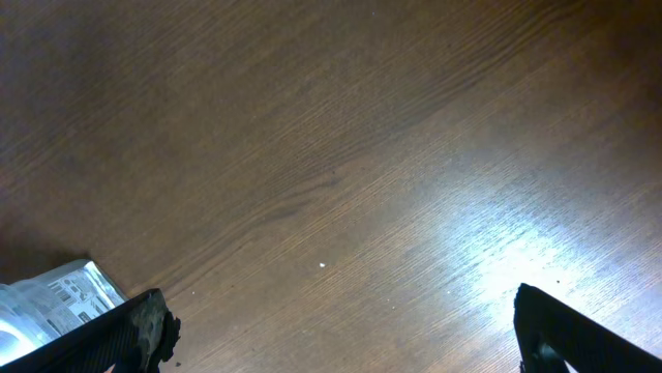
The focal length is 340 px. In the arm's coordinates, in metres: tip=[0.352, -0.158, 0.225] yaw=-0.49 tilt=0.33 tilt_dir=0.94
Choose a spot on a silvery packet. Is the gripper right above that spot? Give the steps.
Silvery packet: at (50, 300)
Going straight down, the gripper lands at: (317, 196)
Gap right in the image ≈ -0.206 m
Gap up in the image ≈ -0.071 m
Image right, in the arm's axes = (cos(yaw), sin(yaw)) = (cos(-0.49), sin(-0.49)) = (0.882, -0.471)
Image up, in the arm's axes = (-sin(yaw), cos(yaw)) = (0.471, 0.882)
Move = gap right × image right + gap up × image up = -0.206 × (0.882, -0.471) + (-0.071) × (0.471, 0.882) = (-0.215, 0.034) m
New position = tip + move = (0.352, -0.158) + (-0.215, 0.034) = (0.137, -0.124) m
Distance to move = √((-0.215)² + 0.034²) = 0.218 m
Lined up (within 0.02 m)? 0.218 ≥ 0.02, so no
